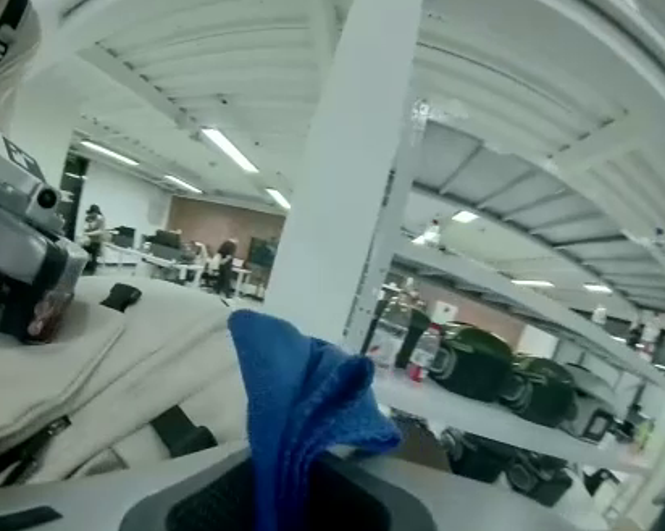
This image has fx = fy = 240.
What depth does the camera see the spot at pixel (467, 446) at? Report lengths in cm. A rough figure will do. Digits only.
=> 90
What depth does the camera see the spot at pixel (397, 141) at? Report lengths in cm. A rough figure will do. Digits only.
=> 61
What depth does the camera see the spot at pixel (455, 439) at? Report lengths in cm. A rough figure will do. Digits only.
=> 96
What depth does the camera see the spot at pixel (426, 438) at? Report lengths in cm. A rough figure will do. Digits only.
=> 41
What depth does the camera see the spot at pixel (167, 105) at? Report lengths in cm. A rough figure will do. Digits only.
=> 237
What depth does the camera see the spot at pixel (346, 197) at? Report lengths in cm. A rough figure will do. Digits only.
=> 61
